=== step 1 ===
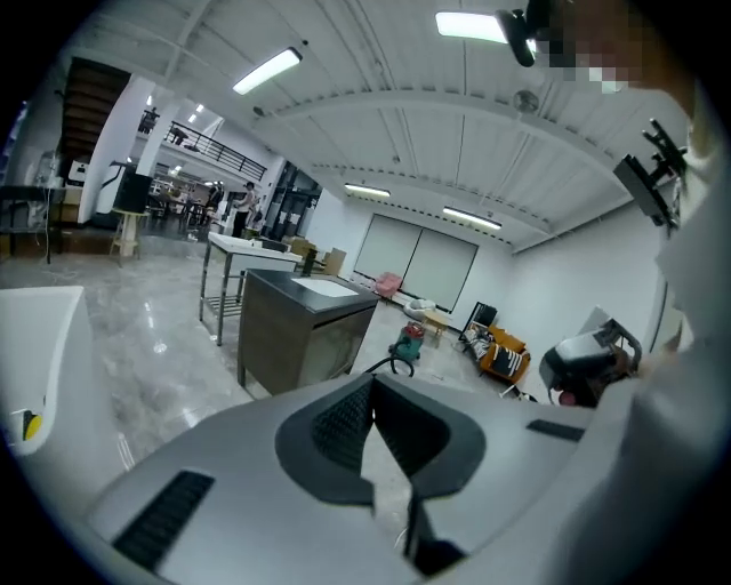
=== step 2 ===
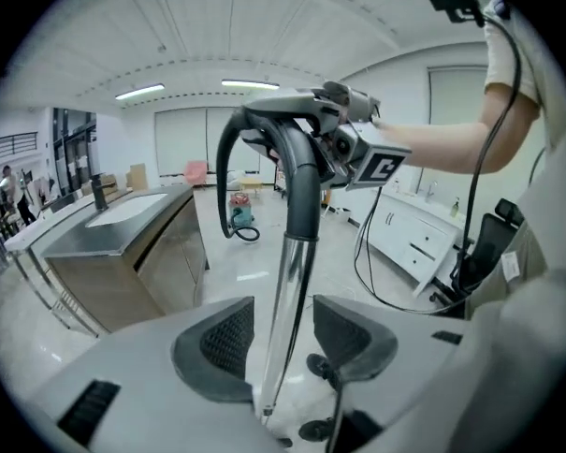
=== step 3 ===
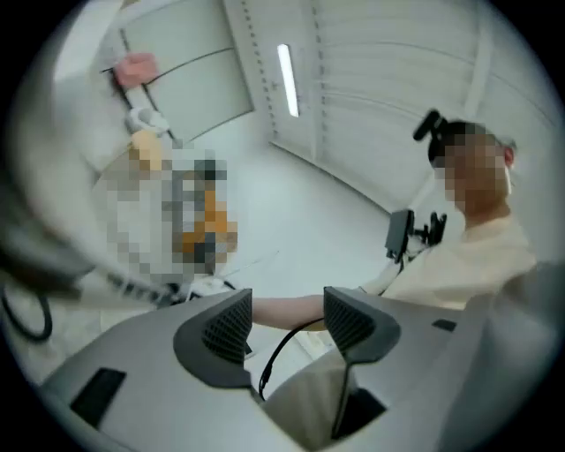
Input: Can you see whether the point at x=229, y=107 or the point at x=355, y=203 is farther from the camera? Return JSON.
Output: {"result": "point at x=229, y=107"}
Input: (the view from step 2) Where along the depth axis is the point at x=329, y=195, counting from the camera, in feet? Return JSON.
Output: {"result_ft": 9.6}
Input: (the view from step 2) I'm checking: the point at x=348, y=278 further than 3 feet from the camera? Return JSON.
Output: {"result": true}
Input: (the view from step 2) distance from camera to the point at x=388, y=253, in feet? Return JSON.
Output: {"result_ft": 4.3}
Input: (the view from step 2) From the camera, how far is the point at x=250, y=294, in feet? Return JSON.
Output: {"result_ft": 3.3}
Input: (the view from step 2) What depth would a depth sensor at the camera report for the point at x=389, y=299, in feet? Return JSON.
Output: {"result_ft": 3.3}
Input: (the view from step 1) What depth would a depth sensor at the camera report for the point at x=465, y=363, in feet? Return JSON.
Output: {"result_ft": 8.5}
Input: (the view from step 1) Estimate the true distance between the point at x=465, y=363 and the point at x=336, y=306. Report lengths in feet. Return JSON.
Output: {"result_ft": 9.2}
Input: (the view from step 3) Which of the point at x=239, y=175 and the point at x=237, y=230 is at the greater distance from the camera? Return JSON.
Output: {"result": "point at x=239, y=175"}
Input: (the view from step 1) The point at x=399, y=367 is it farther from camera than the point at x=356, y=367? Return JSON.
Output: {"result": true}
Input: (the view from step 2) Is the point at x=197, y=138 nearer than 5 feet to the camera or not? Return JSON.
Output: {"result": false}
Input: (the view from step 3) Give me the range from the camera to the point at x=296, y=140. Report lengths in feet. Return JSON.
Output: {"result_ft": 9.8}
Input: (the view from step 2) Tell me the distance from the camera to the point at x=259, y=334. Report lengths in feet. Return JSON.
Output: {"result_ft": 2.4}
